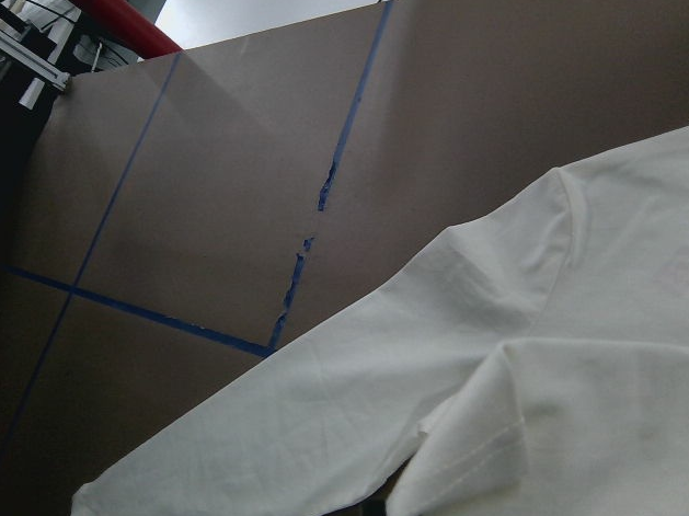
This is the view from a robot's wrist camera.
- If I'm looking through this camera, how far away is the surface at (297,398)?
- Approximately 42.5 centimetres
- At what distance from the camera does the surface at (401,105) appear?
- Approximately 48.7 centimetres
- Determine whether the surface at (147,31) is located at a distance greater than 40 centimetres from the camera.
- Yes
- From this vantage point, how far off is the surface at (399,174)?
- Approximately 45.6 centimetres
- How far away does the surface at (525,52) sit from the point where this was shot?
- Approximately 42.8 centimetres
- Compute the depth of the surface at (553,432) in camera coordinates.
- Approximately 30.6 centimetres
